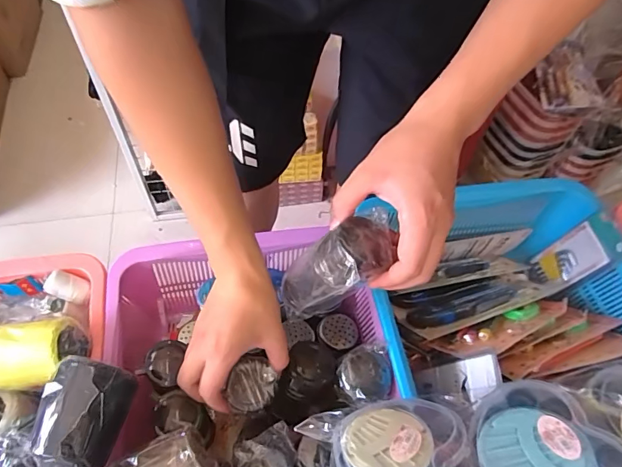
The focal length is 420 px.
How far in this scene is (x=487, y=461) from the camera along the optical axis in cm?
30.1

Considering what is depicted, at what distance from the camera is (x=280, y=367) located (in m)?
0.417

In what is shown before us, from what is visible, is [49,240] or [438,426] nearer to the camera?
[438,426]

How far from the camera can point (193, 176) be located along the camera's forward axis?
354mm

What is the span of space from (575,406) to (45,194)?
1.399 meters

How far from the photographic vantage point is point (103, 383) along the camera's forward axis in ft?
1.106

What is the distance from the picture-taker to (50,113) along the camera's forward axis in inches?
54.61

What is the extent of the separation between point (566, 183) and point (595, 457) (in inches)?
15.93

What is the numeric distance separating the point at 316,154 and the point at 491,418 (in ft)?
2.923

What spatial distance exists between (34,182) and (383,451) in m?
1.381

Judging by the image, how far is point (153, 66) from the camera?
0.317 m

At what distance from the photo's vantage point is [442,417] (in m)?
0.332

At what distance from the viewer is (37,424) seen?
1.050 ft

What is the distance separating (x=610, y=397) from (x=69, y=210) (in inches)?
51.73

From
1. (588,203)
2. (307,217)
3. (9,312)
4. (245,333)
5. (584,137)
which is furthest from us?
(307,217)

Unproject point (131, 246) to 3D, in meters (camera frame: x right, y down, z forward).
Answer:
(-0.513, 0.037, 1.136)

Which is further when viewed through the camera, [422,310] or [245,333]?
[422,310]

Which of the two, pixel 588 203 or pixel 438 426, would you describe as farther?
pixel 588 203

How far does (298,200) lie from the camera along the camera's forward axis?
4.157ft

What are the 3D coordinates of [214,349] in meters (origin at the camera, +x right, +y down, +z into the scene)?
(-0.092, 0.110, 0.376)

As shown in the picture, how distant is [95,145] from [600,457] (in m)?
1.440

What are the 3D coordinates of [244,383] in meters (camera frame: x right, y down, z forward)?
(-0.070, 0.155, 0.413)

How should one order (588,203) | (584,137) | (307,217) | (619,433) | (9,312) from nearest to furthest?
(619,433) → (9,312) → (588,203) → (584,137) → (307,217)
